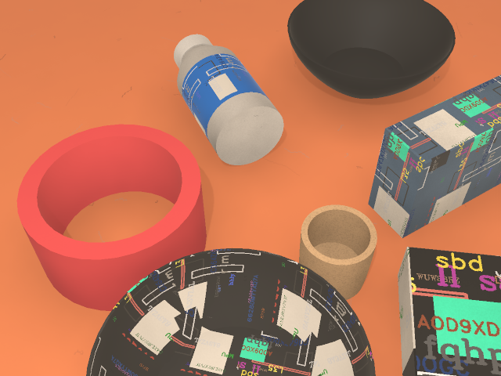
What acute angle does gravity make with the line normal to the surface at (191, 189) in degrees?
around 0°
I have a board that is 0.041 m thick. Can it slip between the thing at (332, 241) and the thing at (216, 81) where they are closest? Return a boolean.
true
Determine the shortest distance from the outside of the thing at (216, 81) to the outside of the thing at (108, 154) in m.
around 0.027 m
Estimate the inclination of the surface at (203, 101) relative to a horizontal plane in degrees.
around 54°
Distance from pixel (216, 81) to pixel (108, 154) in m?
around 0.083 m
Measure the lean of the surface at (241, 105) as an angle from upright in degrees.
around 81°
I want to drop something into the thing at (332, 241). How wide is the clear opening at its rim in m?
around 0.032 m
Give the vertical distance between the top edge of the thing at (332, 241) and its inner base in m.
around 0.028 m
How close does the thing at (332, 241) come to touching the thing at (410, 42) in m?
around 0.104 m
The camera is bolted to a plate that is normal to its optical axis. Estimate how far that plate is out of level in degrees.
around 42°
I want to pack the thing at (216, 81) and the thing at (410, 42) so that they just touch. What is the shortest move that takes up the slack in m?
around 0.036 m
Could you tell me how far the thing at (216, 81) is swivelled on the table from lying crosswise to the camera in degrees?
around 65°
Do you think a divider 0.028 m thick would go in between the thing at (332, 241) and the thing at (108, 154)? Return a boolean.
true
